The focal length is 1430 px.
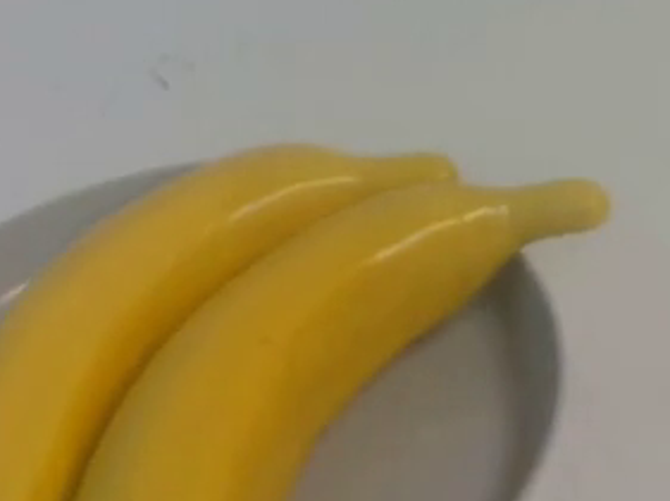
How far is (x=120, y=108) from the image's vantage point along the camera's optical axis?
46.8 cm

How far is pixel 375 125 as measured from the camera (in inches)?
17.58

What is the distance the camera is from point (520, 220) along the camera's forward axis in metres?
0.36

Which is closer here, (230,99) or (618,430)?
(618,430)

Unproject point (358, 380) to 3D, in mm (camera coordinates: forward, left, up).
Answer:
(339, -6, -30)

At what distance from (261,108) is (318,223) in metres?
0.11

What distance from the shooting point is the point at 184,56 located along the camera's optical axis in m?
0.49

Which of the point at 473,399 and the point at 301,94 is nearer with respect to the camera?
the point at 473,399

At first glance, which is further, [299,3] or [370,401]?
[299,3]

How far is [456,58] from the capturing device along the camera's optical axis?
1.549 feet

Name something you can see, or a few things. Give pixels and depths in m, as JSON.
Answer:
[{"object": "grey plate", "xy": [473, 449], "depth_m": 0.335}]

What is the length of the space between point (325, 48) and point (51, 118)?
93 mm

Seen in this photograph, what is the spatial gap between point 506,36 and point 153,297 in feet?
0.65

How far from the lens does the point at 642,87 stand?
1.473ft

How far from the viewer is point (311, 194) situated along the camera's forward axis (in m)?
0.36

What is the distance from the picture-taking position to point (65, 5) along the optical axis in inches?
20.61

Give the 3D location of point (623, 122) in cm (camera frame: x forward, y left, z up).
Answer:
(43.5, -8.9, 3.9)

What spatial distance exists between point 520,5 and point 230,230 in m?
0.19
